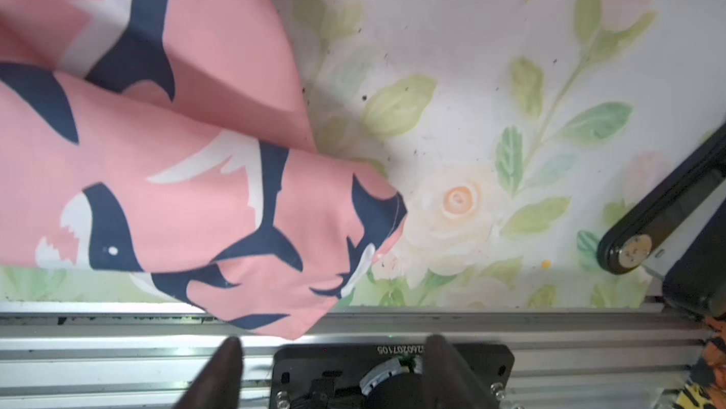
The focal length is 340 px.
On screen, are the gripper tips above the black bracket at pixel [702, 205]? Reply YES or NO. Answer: NO.
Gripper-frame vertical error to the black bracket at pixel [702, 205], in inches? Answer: It's 2.3 inches down.
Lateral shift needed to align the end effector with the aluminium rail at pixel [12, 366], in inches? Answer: Should be 8.4 inches left.
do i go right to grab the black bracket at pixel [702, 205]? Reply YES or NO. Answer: YES
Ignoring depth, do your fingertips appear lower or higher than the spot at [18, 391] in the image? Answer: The fingertips are higher in the image.
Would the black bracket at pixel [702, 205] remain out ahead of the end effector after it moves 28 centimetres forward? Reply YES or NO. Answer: NO
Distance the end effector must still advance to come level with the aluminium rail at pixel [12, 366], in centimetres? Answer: About 8.5 centimetres, forward only.
